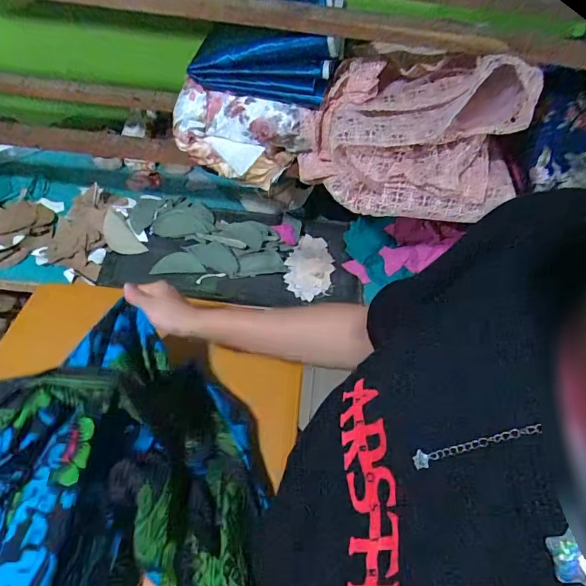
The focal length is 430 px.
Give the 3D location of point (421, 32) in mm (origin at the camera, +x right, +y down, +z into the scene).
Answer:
(155, -316, 524)

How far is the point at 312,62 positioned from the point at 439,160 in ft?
0.745

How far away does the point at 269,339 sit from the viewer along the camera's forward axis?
20.45 inches

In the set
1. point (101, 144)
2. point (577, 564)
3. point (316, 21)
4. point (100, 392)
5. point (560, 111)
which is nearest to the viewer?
point (577, 564)

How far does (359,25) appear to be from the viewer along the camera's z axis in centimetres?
53.7

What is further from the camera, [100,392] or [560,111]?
[560,111]

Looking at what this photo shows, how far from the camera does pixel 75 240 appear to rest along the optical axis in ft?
2.903

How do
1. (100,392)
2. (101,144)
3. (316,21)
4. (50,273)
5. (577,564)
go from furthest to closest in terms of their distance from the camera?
(50,273), (101,144), (316,21), (100,392), (577,564)

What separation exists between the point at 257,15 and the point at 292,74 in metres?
0.089

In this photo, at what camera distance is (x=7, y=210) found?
0.924 metres

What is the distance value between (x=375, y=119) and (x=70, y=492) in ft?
1.929

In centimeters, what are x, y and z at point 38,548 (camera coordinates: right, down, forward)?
(-23.1, 23.2, 39.2)

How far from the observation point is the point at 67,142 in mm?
714

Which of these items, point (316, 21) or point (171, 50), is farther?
point (171, 50)

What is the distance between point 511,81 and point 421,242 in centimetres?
39.9

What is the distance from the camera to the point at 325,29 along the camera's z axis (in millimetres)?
549

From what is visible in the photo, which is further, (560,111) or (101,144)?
(101,144)

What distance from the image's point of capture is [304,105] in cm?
62.4

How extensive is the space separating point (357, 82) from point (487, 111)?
0.180 metres

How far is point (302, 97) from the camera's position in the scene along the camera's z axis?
0.616m

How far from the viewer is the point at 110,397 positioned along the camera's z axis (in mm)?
450

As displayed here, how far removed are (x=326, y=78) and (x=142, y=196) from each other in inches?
21.62

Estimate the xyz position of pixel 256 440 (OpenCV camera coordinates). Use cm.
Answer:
(-4.9, 19.8, 57.8)
